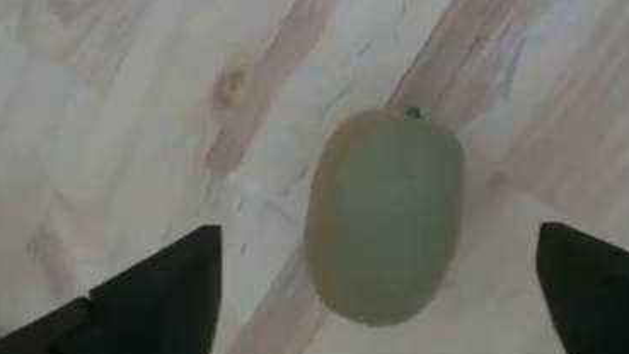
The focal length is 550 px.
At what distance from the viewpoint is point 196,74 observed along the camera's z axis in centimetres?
21.5

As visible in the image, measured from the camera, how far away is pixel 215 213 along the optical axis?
22.7 centimetres

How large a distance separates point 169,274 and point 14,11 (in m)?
0.185

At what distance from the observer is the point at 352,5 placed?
201 mm

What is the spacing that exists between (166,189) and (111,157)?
0.026m

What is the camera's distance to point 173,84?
0.712 ft

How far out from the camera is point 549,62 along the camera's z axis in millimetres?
196

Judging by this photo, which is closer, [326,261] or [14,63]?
[326,261]

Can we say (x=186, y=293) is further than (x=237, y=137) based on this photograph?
No

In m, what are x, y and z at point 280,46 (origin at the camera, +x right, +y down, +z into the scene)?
(-0.013, -0.050, 0.208)

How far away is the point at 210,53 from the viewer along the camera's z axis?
0.212 meters

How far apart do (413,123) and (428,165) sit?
16mm

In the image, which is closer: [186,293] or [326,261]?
[186,293]

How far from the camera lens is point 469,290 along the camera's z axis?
0.719 feet

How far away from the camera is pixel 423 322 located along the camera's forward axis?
22.5cm

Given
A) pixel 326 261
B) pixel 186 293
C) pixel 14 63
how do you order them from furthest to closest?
pixel 14 63 → pixel 326 261 → pixel 186 293

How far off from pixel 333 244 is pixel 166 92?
9.4cm

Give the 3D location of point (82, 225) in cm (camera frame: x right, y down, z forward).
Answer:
(-9.8, 2.0, 23.6)

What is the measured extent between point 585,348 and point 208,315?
0.064 m

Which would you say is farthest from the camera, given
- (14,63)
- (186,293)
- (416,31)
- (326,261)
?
(14,63)

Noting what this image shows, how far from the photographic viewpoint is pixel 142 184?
229 mm

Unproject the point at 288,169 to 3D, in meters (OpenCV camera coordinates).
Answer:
(-0.010, -0.003, 0.219)

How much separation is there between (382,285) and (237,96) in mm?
93
